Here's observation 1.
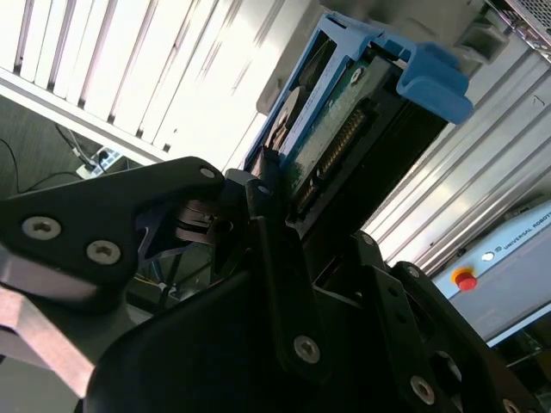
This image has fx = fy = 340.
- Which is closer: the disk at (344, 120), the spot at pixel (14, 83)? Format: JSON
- {"estimate": "disk at (344, 120)"}
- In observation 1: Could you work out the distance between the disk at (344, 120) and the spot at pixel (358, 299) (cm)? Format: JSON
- {"estimate_cm": 5.6}
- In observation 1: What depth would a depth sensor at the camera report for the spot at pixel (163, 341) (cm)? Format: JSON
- {"estimate_cm": 6.1}
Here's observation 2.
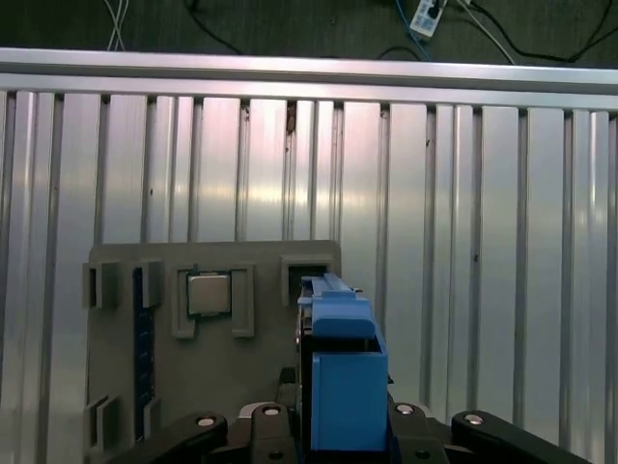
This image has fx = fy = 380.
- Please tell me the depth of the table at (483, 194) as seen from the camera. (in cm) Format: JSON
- {"estimate_cm": 32.7}
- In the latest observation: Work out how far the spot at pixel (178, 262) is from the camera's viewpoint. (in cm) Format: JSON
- {"estimate_cm": 31.0}
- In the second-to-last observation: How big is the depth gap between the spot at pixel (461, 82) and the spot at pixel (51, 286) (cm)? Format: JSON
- {"estimate_cm": 2.9}
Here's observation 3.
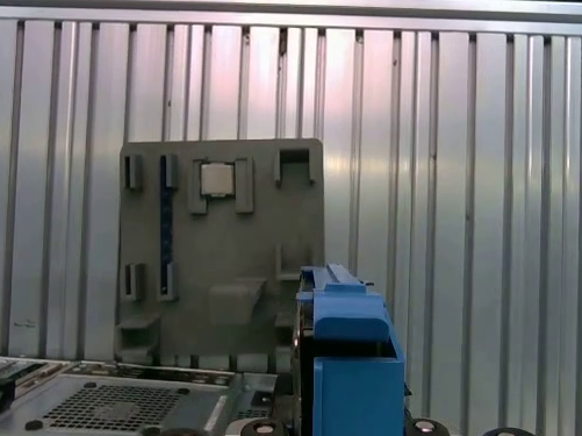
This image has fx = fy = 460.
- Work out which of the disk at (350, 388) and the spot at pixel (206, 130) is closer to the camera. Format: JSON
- {"estimate": "disk at (350, 388)"}
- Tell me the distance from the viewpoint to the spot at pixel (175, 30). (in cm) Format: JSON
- {"estimate_cm": 49.2}
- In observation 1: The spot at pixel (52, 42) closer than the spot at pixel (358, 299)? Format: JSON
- {"estimate": false}
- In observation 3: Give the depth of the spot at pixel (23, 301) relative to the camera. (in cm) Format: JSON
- {"estimate_cm": 48.5}
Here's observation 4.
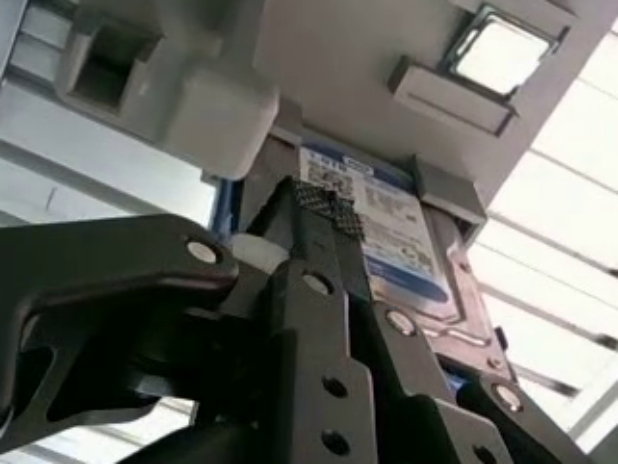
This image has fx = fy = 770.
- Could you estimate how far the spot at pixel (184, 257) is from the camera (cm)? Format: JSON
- {"estimate_cm": 11.0}
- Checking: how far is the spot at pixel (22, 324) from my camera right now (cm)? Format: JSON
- {"estimate_cm": 8.1}
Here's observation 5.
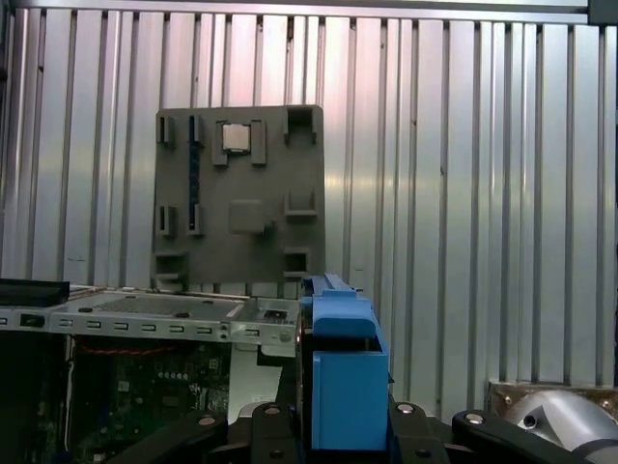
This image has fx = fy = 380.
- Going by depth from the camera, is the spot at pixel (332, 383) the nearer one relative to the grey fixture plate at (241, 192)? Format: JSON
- {"estimate": true}
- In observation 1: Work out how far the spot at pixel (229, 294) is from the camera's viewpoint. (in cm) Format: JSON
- {"estimate_cm": 7.8}
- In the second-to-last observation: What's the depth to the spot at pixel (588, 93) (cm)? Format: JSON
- {"estimate_cm": 37.1}
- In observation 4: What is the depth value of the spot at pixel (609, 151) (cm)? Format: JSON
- {"estimate_cm": 38.6}
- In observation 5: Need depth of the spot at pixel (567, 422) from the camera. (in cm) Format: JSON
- {"estimate_cm": 41.1}
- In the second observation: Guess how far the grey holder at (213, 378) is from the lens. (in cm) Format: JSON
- {"estimate_cm": 31.1}
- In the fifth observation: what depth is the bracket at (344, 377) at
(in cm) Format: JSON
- {"estimate_cm": 10.9}
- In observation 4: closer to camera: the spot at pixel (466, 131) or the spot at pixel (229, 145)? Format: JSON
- {"estimate": "spot at pixel (229, 145)"}
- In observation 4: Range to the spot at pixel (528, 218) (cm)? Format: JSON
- {"estimate_cm": 40.4}
